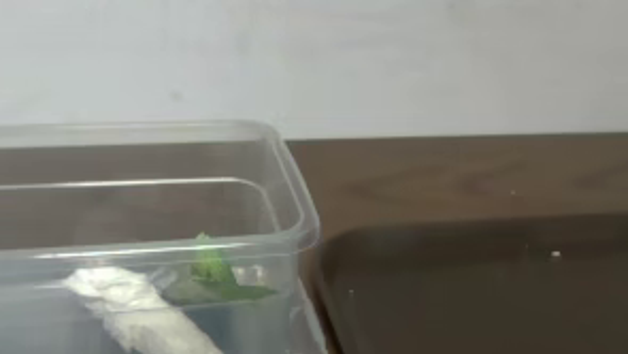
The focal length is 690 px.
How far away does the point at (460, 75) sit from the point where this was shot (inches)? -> 25.0 in.
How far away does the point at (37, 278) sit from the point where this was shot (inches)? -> 10.2 in.
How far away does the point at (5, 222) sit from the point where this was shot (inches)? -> 14.7 in.
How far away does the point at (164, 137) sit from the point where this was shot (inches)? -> 14.8 in.
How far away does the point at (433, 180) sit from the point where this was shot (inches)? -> 22.5 in.
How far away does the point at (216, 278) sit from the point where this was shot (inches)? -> 10.9 in.
